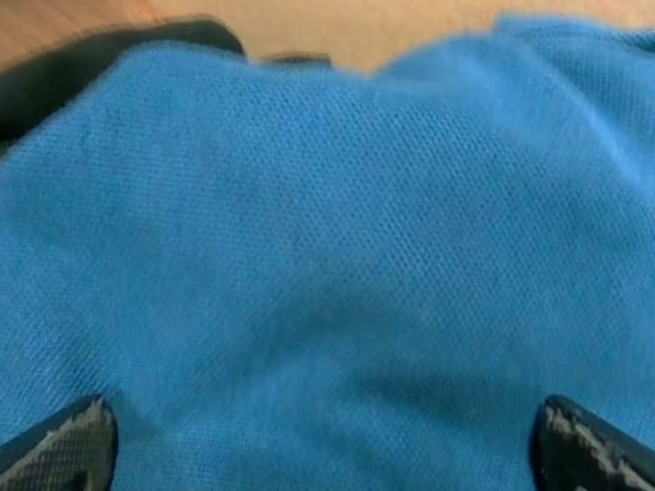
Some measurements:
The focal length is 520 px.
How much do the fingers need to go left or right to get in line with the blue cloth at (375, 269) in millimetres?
Right by 9 mm.
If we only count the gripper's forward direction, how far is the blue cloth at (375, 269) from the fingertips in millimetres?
7 mm.
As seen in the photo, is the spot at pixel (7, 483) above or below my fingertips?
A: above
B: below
B
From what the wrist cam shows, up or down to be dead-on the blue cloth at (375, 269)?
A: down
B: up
B
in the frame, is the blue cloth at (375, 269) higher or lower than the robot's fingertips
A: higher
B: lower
A
